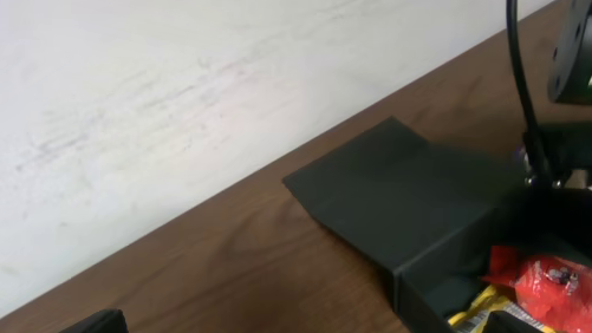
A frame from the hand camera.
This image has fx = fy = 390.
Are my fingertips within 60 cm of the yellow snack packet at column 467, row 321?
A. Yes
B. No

A

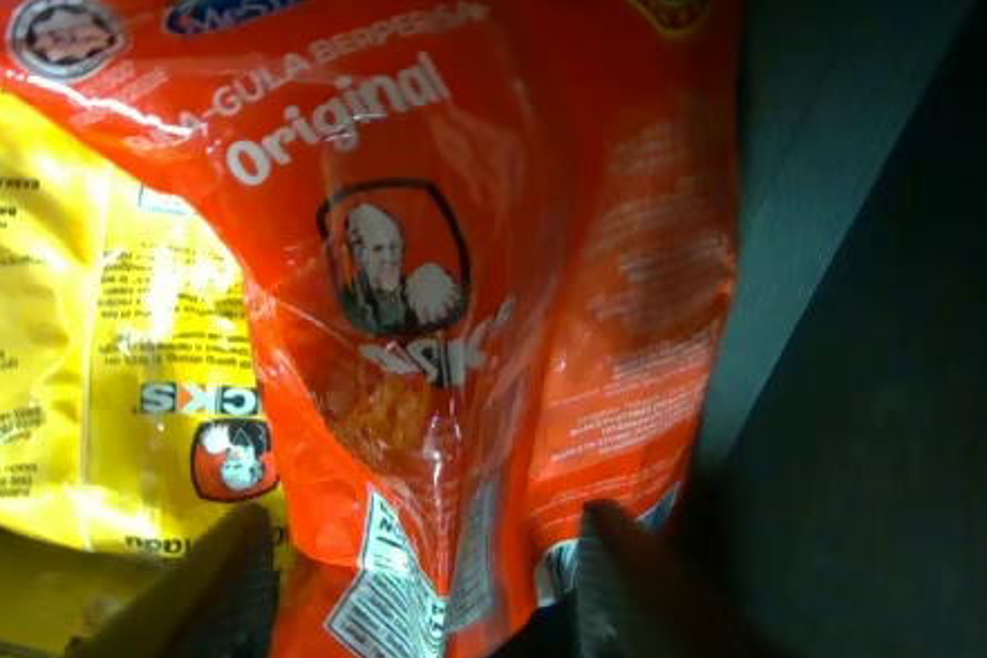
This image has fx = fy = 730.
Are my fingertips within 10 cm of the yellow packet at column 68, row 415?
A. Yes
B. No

A

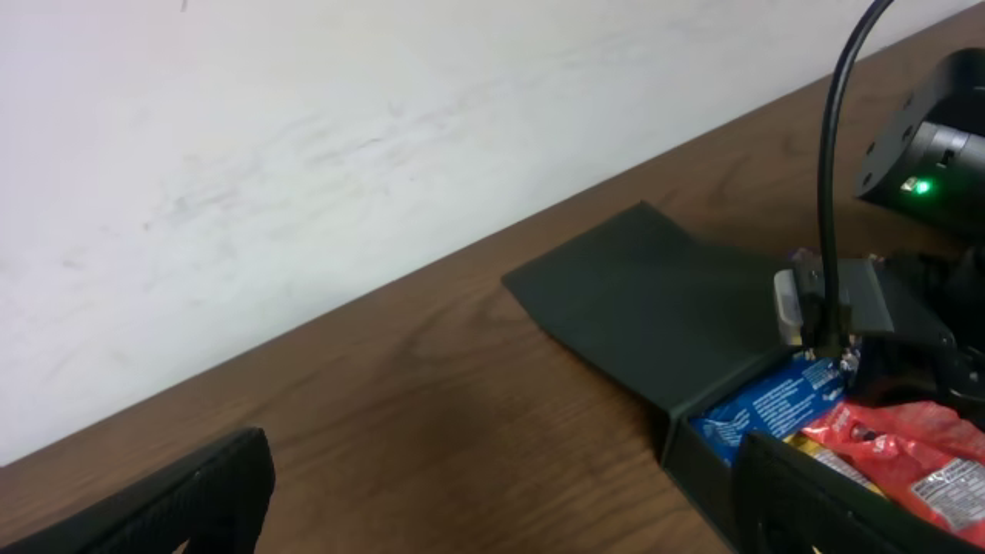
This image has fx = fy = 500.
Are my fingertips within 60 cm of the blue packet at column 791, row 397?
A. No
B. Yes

B

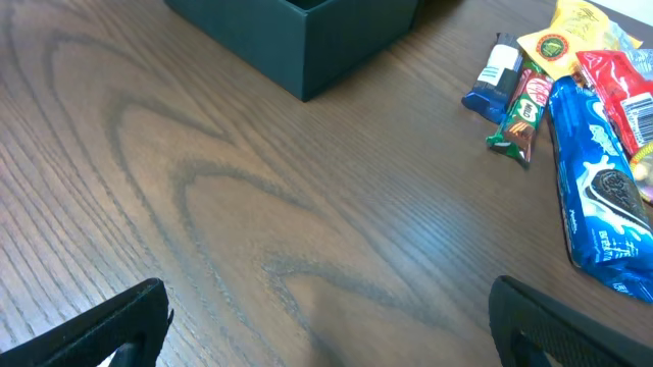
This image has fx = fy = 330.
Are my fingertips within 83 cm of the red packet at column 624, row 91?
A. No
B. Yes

B

